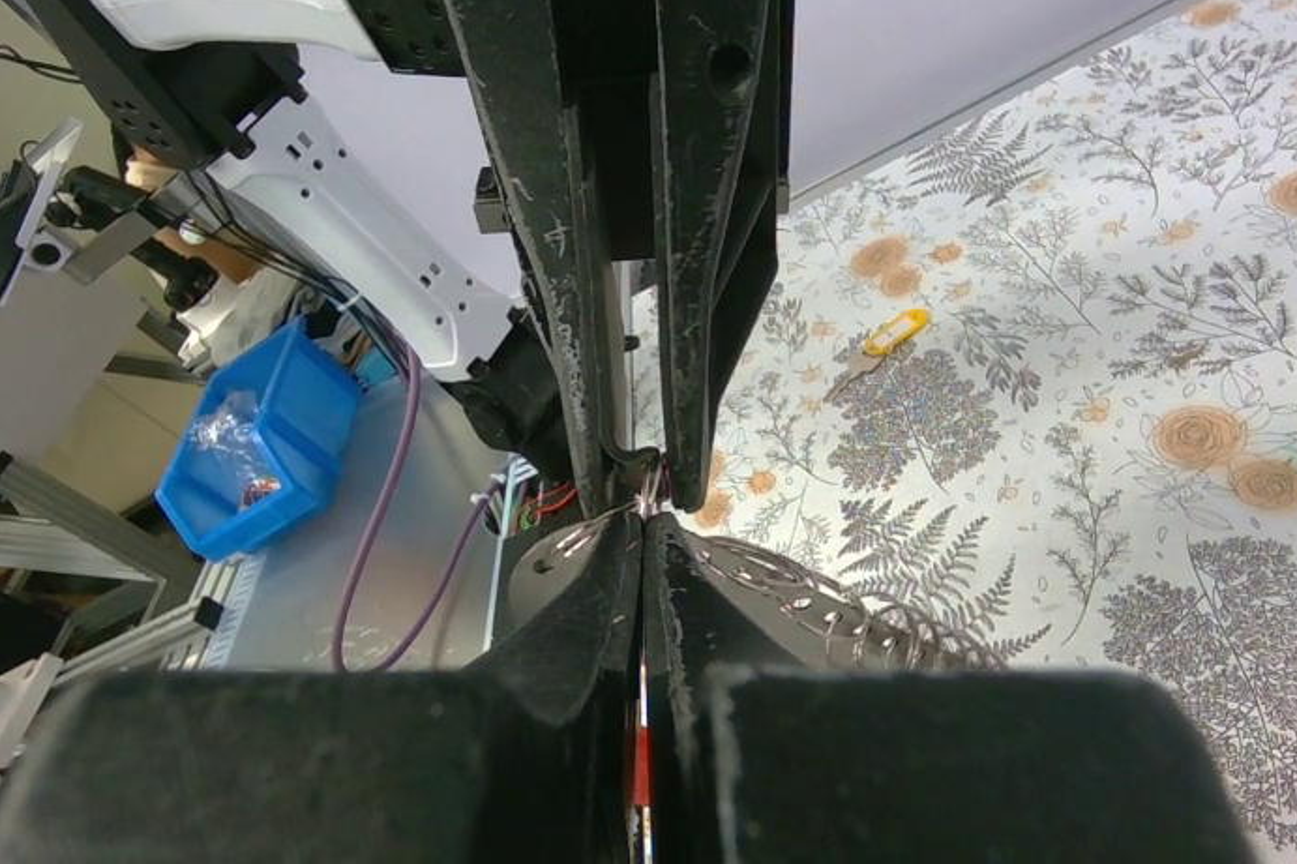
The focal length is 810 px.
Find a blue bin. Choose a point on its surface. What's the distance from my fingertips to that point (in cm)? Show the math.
Where the fingertips would meet: pixel (644, 523), depth: about 14.9 cm
Blue bin: pixel (306, 390), depth: about 89.6 cm
Ahead = object depth - fingertip depth = 89.6 - 14.9 = 74.7 cm
Right of the fingertips: about -37.8 cm
Down from the fingertips: about -5.4 cm
Total distance = sqrt(ahead^2 + right^2 + down^2) = sqrt(74.7^2 + (-37.8)^2 + (-5.4)^2) = 83.9 cm
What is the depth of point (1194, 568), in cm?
37.2
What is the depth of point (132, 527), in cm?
226.9
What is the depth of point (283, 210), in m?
0.464
